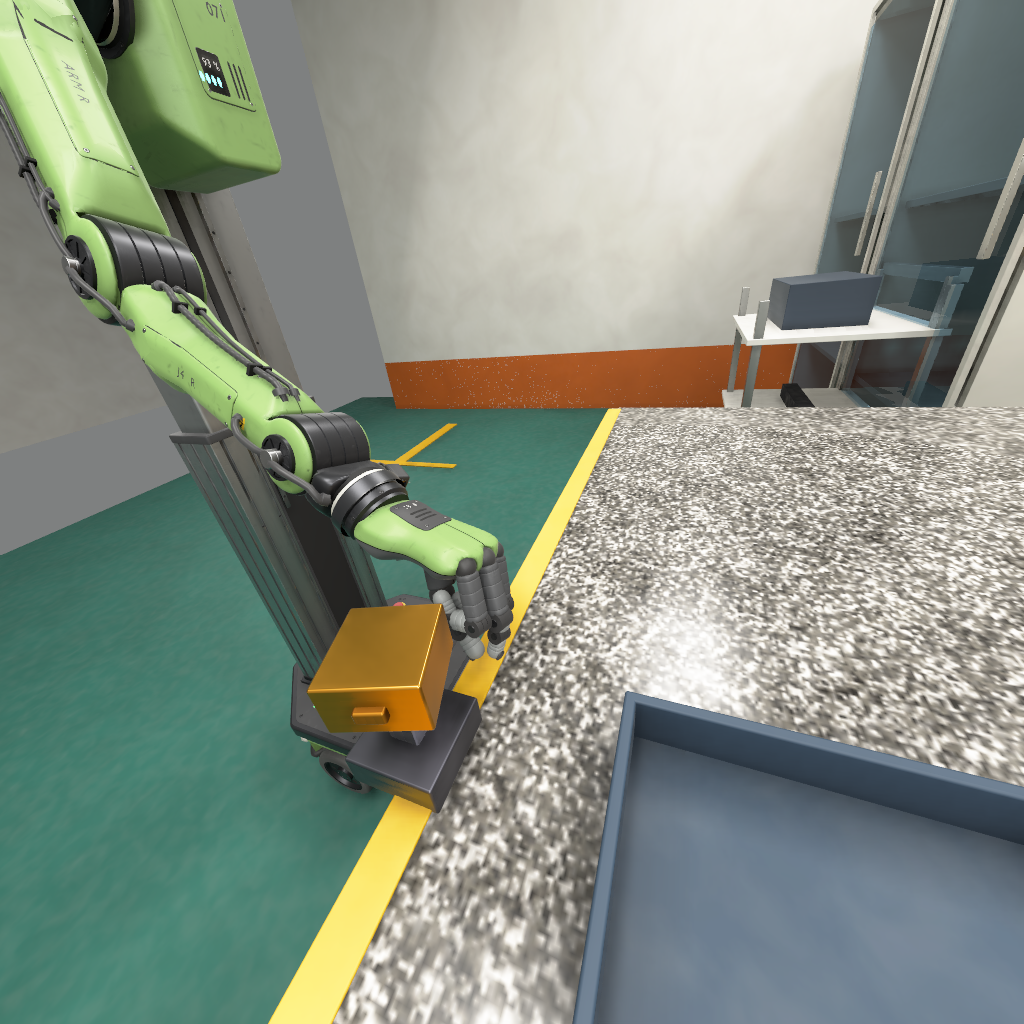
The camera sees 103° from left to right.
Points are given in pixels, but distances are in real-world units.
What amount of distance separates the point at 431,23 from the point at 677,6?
5.395 feet

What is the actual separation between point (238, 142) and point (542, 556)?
70.3 cm

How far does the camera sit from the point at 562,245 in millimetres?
3206

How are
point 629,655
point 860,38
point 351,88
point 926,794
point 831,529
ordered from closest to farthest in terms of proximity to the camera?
1. point 926,794
2. point 629,655
3. point 831,529
4. point 860,38
5. point 351,88

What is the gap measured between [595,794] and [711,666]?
0.475 ft

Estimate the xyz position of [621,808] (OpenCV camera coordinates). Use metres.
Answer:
(0.060, 0.161, 0.220)

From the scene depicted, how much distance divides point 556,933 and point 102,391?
8.164 m

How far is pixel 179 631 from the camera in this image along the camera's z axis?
5.698 feet

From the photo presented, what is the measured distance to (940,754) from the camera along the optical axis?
0.264 metres

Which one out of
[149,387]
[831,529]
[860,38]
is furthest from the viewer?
[149,387]

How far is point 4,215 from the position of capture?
15.541 feet

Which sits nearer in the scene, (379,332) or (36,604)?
(36,604)

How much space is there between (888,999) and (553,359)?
3.855 metres

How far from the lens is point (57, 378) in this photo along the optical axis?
525.8cm

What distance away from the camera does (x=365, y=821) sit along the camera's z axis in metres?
1.031

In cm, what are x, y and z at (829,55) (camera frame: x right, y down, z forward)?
(178.6, -256.8, 228.1)

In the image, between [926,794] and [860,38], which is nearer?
[926,794]

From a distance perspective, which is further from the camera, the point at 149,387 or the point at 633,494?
the point at 149,387

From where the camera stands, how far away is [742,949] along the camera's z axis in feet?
0.646

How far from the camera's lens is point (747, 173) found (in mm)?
2634

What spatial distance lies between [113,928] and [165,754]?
0.432 m

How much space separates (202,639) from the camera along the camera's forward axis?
1678 millimetres

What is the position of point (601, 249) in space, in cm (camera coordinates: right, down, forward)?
(69.0, -202.4, 312.7)
